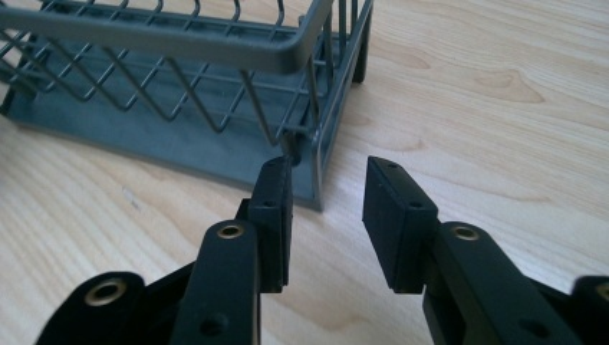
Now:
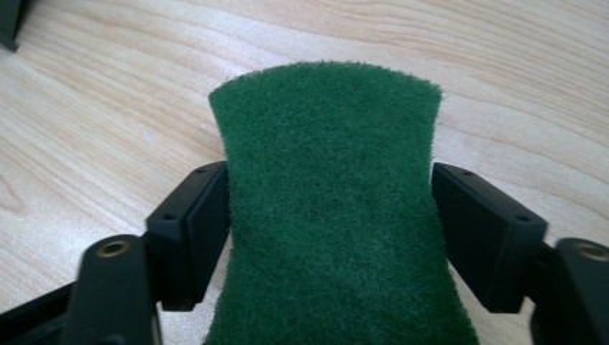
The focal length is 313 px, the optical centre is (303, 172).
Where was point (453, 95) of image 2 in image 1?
out of view
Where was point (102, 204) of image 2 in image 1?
out of view
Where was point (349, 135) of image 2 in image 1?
out of view
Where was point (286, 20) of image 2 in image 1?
out of view
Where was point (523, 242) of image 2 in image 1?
on the gripper
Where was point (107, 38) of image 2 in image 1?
out of view
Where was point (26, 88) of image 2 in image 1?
out of view
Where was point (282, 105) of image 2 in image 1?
out of view
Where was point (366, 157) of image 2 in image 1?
out of view
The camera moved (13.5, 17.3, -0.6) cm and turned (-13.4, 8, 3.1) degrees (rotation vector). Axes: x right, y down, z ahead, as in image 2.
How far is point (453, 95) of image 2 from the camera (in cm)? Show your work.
Same point in image 1: out of view, so can't triangulate
Depth ≈ 13.2 cm
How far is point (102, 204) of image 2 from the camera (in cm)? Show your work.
Same point in image 1: out of view, so can't triangulate
Depth ≈ 12.0 cm
